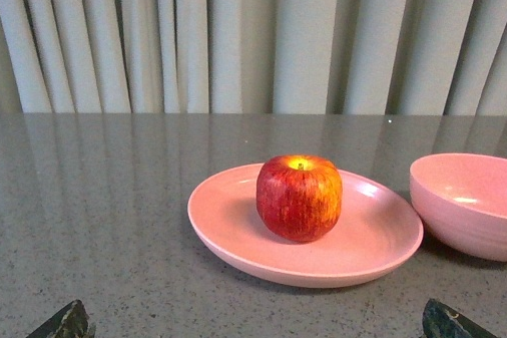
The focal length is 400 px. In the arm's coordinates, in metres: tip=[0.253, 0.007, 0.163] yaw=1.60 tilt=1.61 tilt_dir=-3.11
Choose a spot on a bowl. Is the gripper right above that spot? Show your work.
Bowl: at (479, 200)
Spot straight below the gripper: below the picture
Error right in the picture ~ 0.254 m
Error up in the picture ~ 0.269 m
Picture right, in the arm's axes = (cos(yaw), sin(yaw)) = (cos(1.60), sin(1.60)) = (-0.029, 1.000)
Picture up, in the arm's axes = (-sin(yaw), cos(yaw)) = (-1.000, -0.029)
Move = error right * picture right + error up * picture up = 0.254 * (-0.029, 1.000) + 0.269 * (-1.000, -0.029) = (-0.276, 0.246) m
New position = tip + move = (0.253, 0.007) + (-0.276, 0.246) = (-0.023, 0.253) m
Length of the move = sqrt((-0.276)**2 + 0.246**2) = 0.370 m
Lined up (within 0.02 m)? 0.370 >= 0.02, so no
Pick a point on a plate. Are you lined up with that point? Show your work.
Plate: at (231, 227)
Spot straight below the gripper: below the picture
Error right in the picture ~ 0.012 m
Error up in the picture ~ 0.230 m
Picture right, in the arm's axes = (cos(yaw), sin(yaw)) = (cos(1.60), sin(1.60)) = (-0.029, 1.000)
Picture up, in the arm's axes = (-sin(yaw), cos(yaw)) = (-1.000, -0.029)
Move = error right * picture right + error up * picture up = 0.012 * (-0.029, 1.000) + 0.230 * (-1.000, -0.029) = (-0.230, 0.005) m
New position = tip + move = (0.253, 0.007) + (-0.230, 0.005) = (0.023, 0.012) m
Length of the move = sqrt((-0.230)**2 + 0.005**2) = 0.230 m
Lined up (within 0.02 m)? 0.230 >= 0.02, so no
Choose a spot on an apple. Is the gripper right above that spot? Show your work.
Apple: at (298, 198)
Spot straight below the gripper: below the picture
Error right in the picture ~ 0.057 m
Error up in the picture ~ 0.189 m
Picture right, in the arm's axes = (cos(yaw), sin(yaw)) = (cos(1.60), sin(1.60)) = (-0.029, 1.000)
Picture up, in the arm's axes = (-sin(yaw), cos(yaw)) = (-1.000, -0.029)
Move = error right * picture right + error up * picture up = 0.057 * (-0.029, 1.000) + 0.189 * (-1.000, -0.029) = (-0.191, 0.052) m
New position = tip + move = (0.253, 0.007) + (-0.191, 0.052) = (0.062, 0.059) m
Length of the move = sqrt((-0.191)**2 + 0.052**2) = 0.198 m
Lined up (within 0.02 m)? 0.198 >= 0.02, so no
